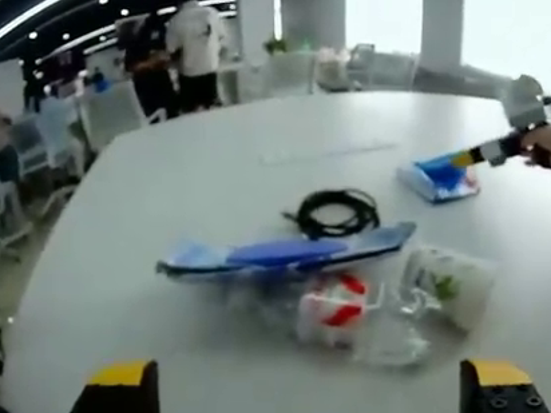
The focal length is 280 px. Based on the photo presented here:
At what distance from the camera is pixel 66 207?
1.671ft

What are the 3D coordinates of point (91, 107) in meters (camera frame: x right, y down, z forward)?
(-1.629, -0.918, 2.015)

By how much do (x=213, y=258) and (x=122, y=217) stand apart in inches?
11.27

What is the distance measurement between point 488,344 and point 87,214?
63.9 centimetres

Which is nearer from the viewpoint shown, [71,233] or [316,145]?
[71,233]

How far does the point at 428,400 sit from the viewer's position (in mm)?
158

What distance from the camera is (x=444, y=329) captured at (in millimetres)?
211

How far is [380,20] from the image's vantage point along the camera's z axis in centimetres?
305.9

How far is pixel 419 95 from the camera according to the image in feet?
3.74

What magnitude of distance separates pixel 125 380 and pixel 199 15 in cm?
270.1

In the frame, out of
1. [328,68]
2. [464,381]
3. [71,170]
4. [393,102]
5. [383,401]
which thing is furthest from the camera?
[328,68]

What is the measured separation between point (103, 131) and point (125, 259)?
2.31 meters

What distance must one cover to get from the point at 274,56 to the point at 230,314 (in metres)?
2.13

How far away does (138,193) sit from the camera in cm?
49.9

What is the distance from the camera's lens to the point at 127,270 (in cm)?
32.3

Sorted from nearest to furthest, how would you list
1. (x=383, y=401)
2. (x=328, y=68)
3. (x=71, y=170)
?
(x=383, y=401) < (x=71, y=170) < (x=328, y=68)

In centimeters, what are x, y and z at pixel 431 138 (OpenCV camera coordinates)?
(38.8, -18.6, 63.2)

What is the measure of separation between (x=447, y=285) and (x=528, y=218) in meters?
0.31

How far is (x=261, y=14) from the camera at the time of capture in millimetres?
4632

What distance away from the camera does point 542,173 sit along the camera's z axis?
0.48 meters

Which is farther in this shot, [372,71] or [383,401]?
[372,71]

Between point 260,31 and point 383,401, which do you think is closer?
point 383,401

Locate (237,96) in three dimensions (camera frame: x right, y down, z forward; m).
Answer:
(-0.413, -1.148, 2.801)
